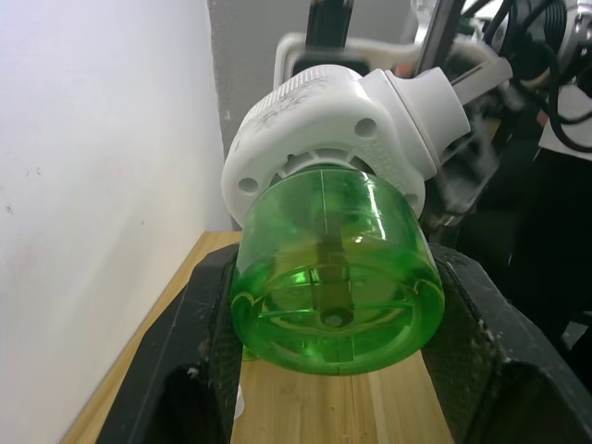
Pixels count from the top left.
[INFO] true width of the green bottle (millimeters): 40
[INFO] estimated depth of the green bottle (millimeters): 69
